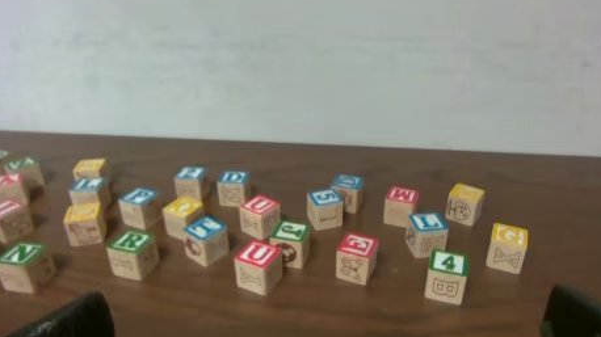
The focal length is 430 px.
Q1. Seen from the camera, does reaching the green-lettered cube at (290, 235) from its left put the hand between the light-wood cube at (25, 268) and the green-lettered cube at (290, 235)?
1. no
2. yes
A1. 2. yes

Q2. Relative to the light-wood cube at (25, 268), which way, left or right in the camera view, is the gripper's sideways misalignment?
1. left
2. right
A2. 2. right

